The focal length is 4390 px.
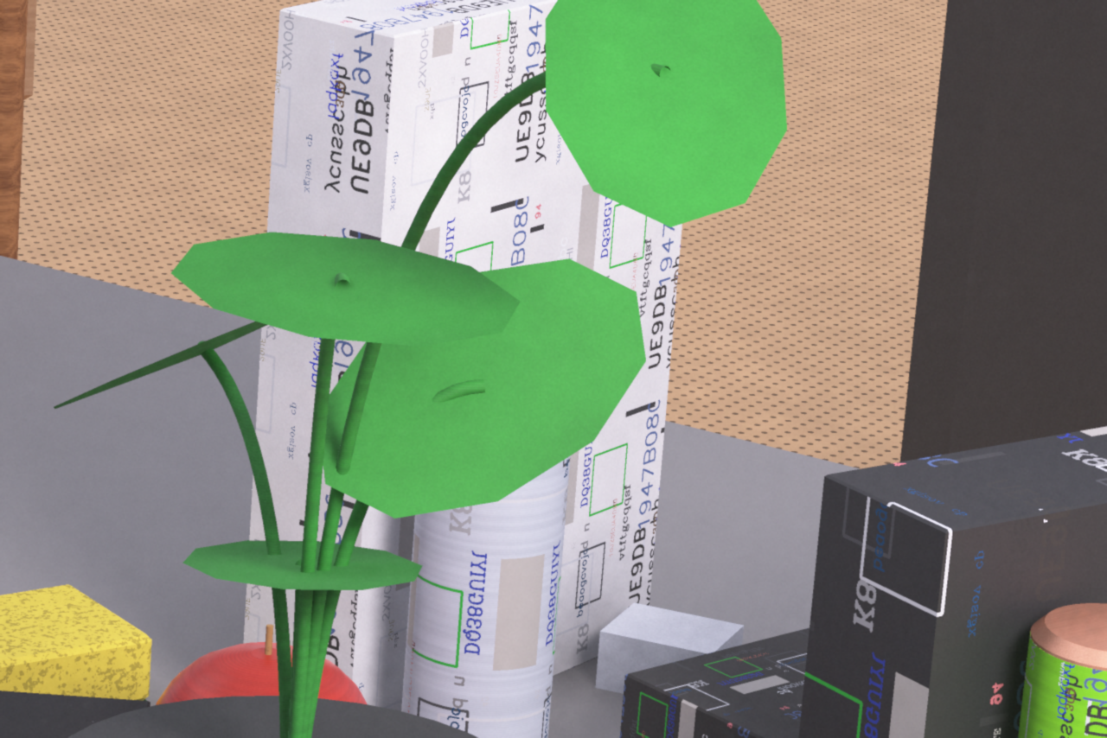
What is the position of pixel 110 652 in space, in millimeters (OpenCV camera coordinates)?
(-161, 103, 1600)

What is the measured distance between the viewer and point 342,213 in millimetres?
1536

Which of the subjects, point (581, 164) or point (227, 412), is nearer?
point (581, 164)

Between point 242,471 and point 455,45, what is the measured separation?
403mm

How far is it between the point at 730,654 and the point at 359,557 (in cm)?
35.4

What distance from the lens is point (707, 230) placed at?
4.89 meters

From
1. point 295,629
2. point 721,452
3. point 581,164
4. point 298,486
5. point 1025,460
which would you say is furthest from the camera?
point 721,452

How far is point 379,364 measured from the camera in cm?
121.0

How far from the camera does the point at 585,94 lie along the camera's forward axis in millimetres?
1075

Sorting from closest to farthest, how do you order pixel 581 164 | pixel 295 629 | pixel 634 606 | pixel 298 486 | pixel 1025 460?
pixel 581 164 < pixel 295 629 < pixel 1025 460 < pixel 298 486 < pixel 634 606

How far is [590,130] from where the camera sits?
1.07 meters

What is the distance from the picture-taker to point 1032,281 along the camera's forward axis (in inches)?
141.31

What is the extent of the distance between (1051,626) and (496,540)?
0.22m

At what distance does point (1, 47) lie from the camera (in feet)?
9.04

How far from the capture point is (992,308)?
11.577 feet

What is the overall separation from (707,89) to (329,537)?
19.4cm

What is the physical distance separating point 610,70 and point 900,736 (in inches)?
15.25

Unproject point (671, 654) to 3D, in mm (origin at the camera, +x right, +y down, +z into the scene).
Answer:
(45, 108, 1665)

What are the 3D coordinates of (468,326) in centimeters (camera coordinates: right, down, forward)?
(-2.1, -1.1, 108.2)

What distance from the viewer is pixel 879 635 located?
1407 mm

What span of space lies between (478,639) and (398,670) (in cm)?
7.1
